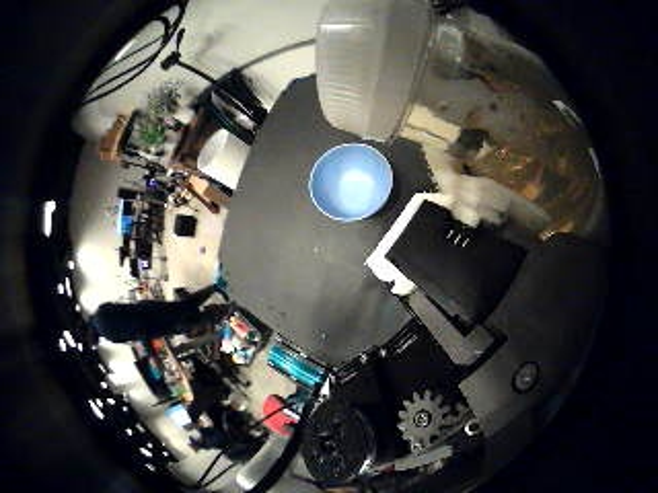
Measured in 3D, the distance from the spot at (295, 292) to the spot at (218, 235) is 1.994 m.
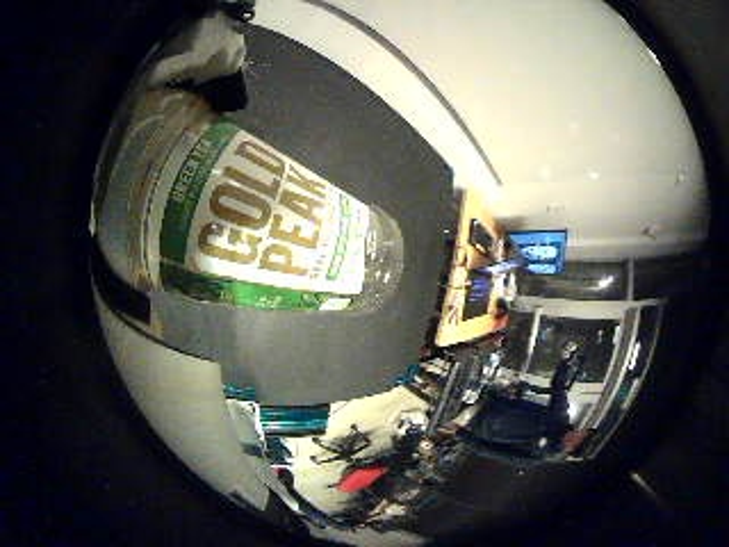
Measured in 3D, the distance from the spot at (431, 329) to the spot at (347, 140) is 1.630 m.
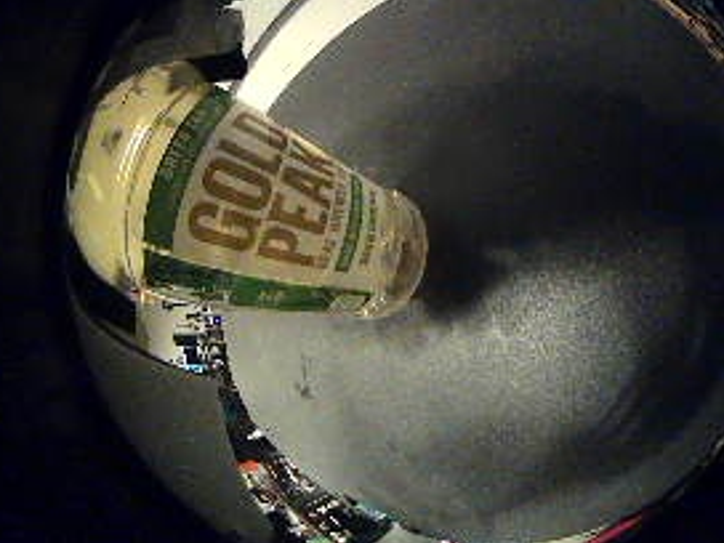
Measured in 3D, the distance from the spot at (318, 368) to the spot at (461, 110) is 0.274 m.
